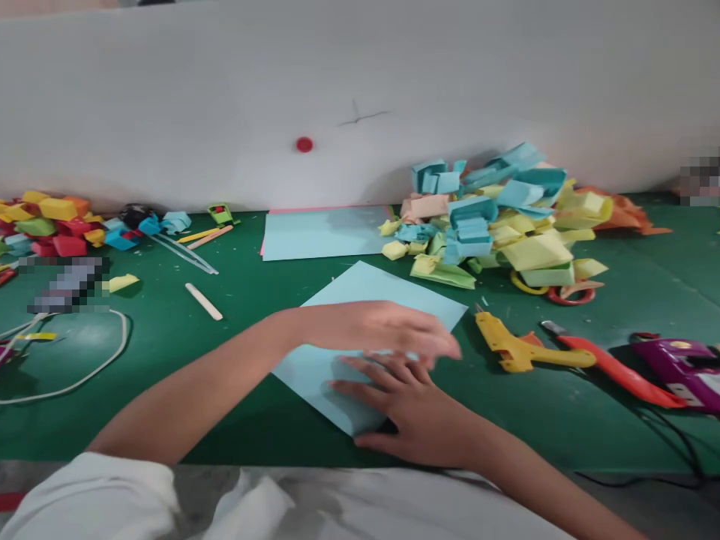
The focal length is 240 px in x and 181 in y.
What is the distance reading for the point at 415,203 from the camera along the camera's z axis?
504 mm

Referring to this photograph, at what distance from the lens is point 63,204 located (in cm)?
38.7

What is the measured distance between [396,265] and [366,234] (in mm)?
124

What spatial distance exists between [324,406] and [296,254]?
0.337 metres

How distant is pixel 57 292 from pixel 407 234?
737 millimetres

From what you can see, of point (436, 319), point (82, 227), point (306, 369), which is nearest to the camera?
point (436, 319)

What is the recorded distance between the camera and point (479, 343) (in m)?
0.384

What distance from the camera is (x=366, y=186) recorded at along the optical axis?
0.595 meters

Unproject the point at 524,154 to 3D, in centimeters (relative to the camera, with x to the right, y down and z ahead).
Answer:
(27.6, -26.5, 49.5)

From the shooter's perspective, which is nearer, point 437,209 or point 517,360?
point 517,360

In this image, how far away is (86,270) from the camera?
0.369 meters

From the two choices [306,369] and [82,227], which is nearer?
[306,369]

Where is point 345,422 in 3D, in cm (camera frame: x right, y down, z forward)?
(-1.9, 23.5, 27.8)

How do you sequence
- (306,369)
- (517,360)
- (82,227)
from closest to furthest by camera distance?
(306,369)
(517,360)
(82,227)

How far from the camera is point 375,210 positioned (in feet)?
2.060

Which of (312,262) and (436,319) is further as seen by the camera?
(312,262)

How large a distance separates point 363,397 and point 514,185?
453 mm

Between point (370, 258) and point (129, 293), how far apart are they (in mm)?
477

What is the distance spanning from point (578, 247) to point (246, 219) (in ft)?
2.319

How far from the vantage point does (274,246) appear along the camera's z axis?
0.490 metres

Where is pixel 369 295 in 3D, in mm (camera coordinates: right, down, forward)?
(12, 59, 428)

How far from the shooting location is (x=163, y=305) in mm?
360

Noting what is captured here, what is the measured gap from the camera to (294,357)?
12.87 inches
